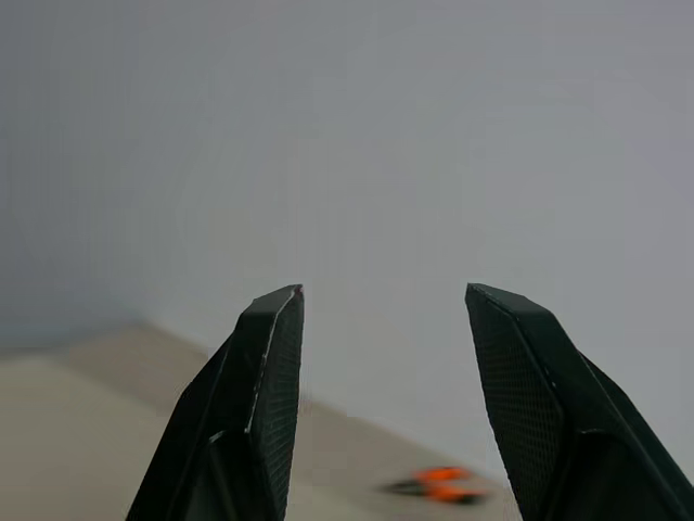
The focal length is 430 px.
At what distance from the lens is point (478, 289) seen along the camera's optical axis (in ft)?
0.31

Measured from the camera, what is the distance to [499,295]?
0.288 ft

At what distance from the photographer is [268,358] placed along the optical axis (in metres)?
0.07

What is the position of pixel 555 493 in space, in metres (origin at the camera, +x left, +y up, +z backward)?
(-0.031, -0.034, -0.063)

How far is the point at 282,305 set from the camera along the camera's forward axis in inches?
3.21

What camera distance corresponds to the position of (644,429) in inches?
2.40

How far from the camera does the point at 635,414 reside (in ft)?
0.20

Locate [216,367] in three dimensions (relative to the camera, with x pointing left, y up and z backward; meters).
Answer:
(0.021, -0.017, -0.069)

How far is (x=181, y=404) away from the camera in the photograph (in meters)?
0.07

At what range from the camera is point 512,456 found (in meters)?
0.07

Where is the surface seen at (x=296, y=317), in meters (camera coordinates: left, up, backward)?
(0.011, -0.012, -0.093)

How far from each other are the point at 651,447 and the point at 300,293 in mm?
68

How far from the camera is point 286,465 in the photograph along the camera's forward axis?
3.04 inches
